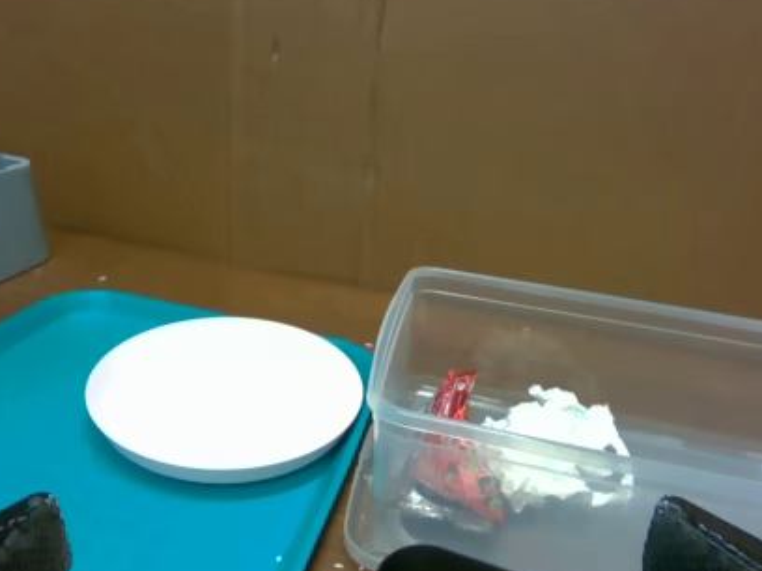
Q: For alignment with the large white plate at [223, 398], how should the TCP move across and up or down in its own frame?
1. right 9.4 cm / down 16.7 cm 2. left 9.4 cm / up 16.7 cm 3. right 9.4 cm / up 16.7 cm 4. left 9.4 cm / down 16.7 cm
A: 4.
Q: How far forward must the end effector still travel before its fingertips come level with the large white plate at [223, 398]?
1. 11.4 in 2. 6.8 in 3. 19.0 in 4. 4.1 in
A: 1.
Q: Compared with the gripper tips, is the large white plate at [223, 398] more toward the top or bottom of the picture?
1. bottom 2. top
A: 2.
